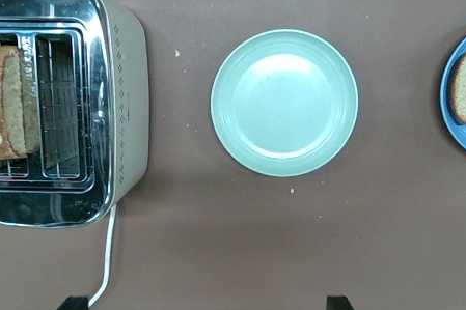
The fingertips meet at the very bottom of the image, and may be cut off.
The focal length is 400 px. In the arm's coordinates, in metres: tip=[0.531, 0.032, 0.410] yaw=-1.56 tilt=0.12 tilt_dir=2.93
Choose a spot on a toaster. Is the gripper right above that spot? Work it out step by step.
Toaster: at (80, 41)
Going straight down, the gripper lands at: (234, 138)
Offset right in the picture ≈ -0.140 m
Offset up in the picture ≈ 0.123 m
Picture right, in the arm's axes = (cos(yaw), sin(yaw)) = (cos(-1.56), sin(-1.56)) = (0.011, -1.000)
Picture up, in the arm's axes = (-sin(yaw), cos(yaw)) = (1.000, 0.011)
Move = offset right · picture right + offset up · picture up = -0.140 · (0.011, -1.000) + 0.123 · (1.000, 0.011) = (0.121, 0.141) m
New position = tip + move = (0.531, 0.032) + (0.121, 0.141) = (0.652, 0.173) m
Distance to move = √(0.121² + 0.141²) = 0.186 m
Lined up (within 0.02 m)? 0.186 ≥ 0.02, so no
